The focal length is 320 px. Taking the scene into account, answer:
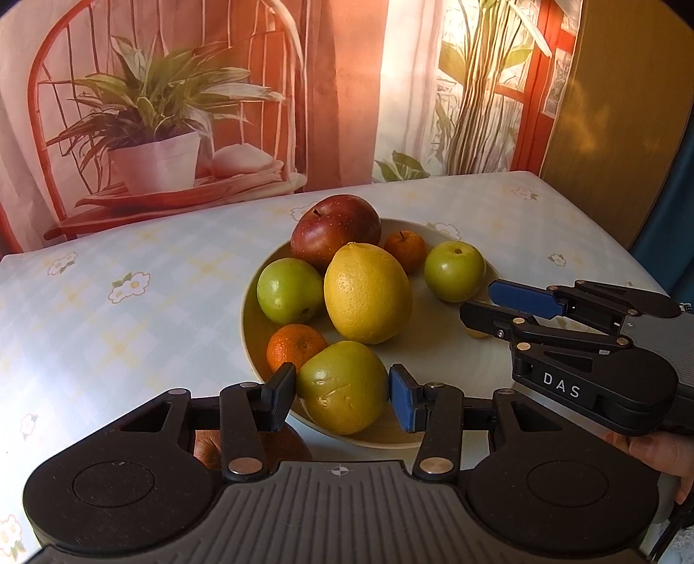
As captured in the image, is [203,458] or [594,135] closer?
[203,458]

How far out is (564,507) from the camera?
3.9 centimetres

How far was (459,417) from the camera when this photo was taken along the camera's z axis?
0.258ft

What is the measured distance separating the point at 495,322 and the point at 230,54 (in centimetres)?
40.1

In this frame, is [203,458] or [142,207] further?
[142,207]

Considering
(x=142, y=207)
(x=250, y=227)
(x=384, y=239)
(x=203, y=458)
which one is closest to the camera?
(x=203, y=458)

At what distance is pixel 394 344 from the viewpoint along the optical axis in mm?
219

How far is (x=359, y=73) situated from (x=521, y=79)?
0.294 metres

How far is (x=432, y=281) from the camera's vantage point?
0.767 feet

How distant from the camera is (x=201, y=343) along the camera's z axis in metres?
0.219

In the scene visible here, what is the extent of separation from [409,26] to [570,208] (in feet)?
1.145

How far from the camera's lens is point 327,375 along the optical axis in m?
0.136

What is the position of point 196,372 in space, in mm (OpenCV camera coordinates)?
(-98, 55, 203)

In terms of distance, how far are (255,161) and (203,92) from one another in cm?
12.9

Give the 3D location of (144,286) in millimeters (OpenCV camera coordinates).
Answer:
(-177, -6, 257)

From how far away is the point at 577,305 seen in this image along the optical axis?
0.173 metres

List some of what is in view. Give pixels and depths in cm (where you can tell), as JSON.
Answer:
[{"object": "big yellow citrus", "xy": [367, 293], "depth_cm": 18.3}, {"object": "cream plate", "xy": [434, 347], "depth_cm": 21.8}, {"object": "wooden panel", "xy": [616, 130]}, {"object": "reddish fruit", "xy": [278, 447], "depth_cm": 12.0}, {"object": "red apple", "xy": [334, 230], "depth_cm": 21.7}, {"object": "yellow-green apple", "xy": [343, 382], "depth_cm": 13.4}]

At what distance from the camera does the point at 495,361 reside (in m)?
0.198
